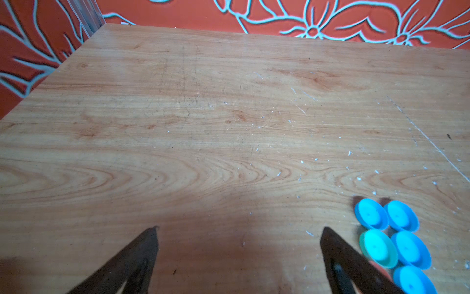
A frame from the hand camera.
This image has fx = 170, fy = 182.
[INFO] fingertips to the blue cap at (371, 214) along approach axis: 5 centimeters
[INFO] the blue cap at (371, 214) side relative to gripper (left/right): right
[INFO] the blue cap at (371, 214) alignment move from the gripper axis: right 13 centimeters; down 4 centimeters
